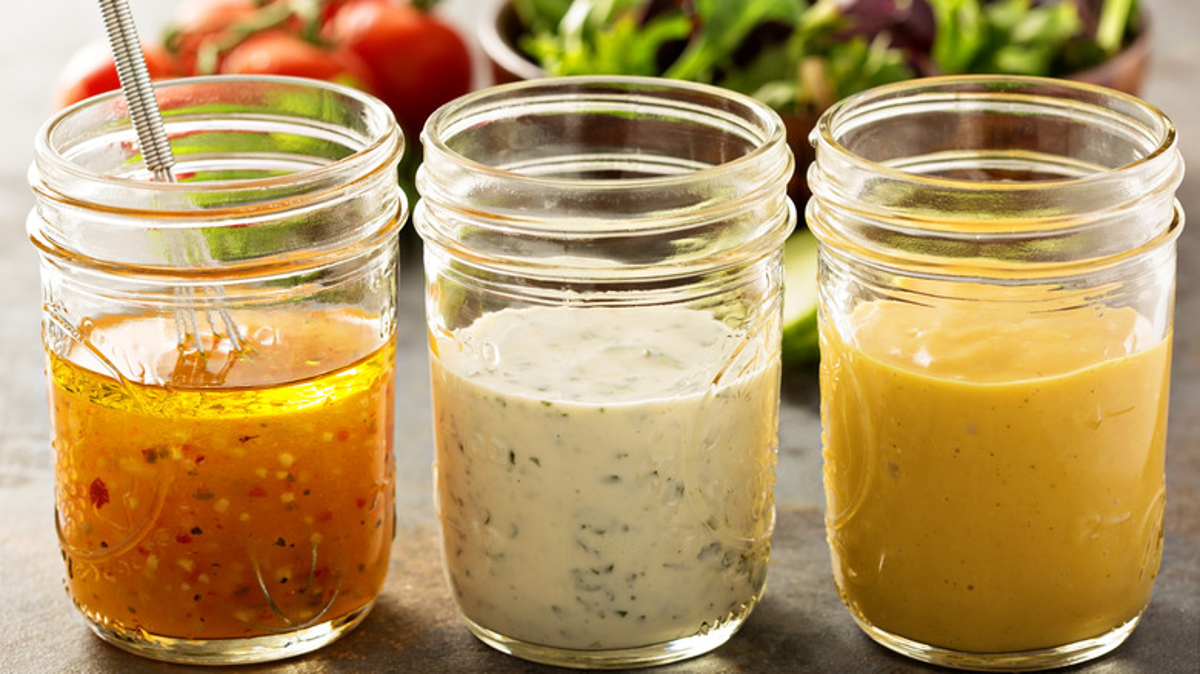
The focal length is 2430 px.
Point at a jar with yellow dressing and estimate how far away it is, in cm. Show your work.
Location: (993, 363)
Edges: (993, 77), (997, 668)
Size in pixels = √((997 - 993)² + (668 - 77)²) = 591 px
Physical size ≈ 11.2 cm
Distance = focal length · physical size / size in pixels = 2430 · 11.2 / 591 = 46.1 cm
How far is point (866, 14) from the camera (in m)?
0.71
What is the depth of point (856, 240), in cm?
45.8
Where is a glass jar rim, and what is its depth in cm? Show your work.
Location: (231, 186)
Edges: (34, 150), (397, 128)
Size in pixels = √((397 - 34)² + (150 - 128)²) = 364 px
Physical size ≈ 6.9 cm
Distance = focal length · physical size / size in pixels = 2430 · 6.9 / 364 = 46.1 cm
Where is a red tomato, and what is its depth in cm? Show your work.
Location: (294, 60)
Edges: (230, 51), (370, 71)
Size in pixels = √((370 - 230)² + (71 - 51)²) = 141 px
Physical size ≈ 4.3 cm
Distance = focal length · physical size / size in pixels = 2430 · 4.3 / 141 = 74.1 cm
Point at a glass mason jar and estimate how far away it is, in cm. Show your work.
Location: (603, 363)
Edges: (603, 77), (608, 663)
Size in pixels = √((608 - 603)² + (663 - 77)²) = 586 px
Physical size ≈ 11.2 cm
Distance = focal length · physical size / size in pixels = 2430 · 11.2 / 586 = 46.4 cm
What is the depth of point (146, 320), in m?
0.46
